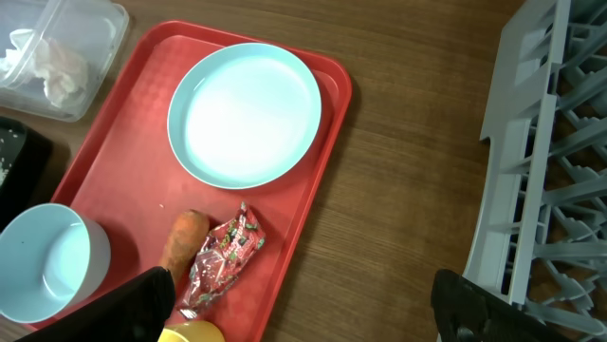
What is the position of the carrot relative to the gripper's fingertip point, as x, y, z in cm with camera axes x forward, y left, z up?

(21.7, 11.4, -2.9)

